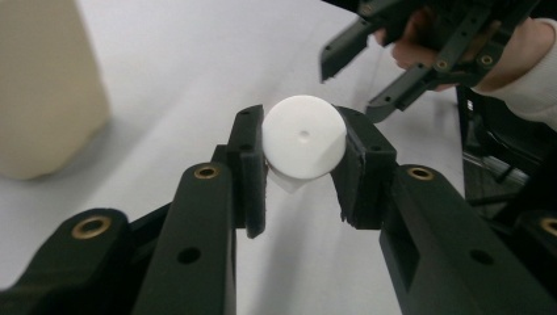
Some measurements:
Seen from the camera, which is farther off, the point at x=264, y=297 or the point at x=241, y=95?
point at x=241, y=95
Seen from the camera, which is farther off, the point at x=451, y=13 or the point at x=403, y=223?
point at x=451, y=13
Seen from the camera, which is farther off, the point at x=142, y=202 or the point at x=410, y=76?
point at x=142, y=202
What distance is the point at x=457, y=38 from the camera at? I need it in mm.
164
Estimate the true distance between the point at x=142, y=202 and the point at x=410, y=76. I need it in mm.
183
